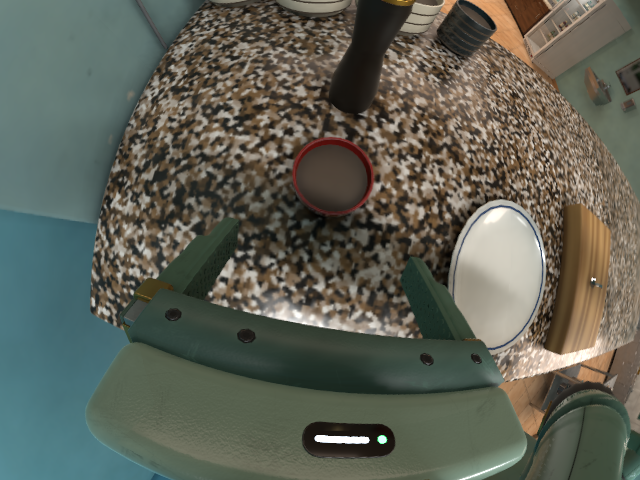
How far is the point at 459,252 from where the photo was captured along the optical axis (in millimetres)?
257

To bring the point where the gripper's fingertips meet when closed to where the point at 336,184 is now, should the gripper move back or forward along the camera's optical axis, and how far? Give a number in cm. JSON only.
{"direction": "forward", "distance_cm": 9.7}

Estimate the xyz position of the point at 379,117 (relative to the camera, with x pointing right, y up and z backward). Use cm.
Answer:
(7.4, 15.3, -27.2)

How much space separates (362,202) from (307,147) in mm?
79

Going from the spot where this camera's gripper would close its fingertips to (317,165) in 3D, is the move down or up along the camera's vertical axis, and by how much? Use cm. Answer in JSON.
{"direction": "up", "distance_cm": 8.6}

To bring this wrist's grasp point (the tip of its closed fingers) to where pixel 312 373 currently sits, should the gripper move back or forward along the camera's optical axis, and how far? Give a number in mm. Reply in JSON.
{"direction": "back", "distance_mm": 102}

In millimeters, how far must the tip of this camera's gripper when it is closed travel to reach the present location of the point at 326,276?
111

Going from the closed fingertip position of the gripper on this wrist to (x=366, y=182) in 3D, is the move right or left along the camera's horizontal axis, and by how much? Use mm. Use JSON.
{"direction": "right", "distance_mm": 47}

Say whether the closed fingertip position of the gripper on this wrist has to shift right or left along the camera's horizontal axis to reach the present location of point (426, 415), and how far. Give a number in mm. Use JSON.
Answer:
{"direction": "right", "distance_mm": 22}

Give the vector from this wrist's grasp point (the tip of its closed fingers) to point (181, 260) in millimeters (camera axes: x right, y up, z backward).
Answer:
(-63, -1, 59)

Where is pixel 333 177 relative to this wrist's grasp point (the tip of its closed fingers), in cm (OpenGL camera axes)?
(1.1, 7.3, -9.7)

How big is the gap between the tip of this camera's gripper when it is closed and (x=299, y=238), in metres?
0.108

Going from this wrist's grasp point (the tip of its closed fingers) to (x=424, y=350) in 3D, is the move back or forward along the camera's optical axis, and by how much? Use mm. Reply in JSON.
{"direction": "back", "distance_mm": 90}

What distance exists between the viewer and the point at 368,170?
0.247 m

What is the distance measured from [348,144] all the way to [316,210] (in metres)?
0.080

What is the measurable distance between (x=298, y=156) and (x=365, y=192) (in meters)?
0.079

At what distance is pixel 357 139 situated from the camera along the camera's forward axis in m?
0.268

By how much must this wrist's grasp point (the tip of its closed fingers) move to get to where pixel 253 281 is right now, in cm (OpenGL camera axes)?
(-7.4, -3.7, -9.9)

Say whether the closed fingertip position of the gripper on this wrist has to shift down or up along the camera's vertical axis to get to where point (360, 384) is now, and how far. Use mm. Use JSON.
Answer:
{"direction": "down", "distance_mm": 27}

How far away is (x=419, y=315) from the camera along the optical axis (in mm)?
122
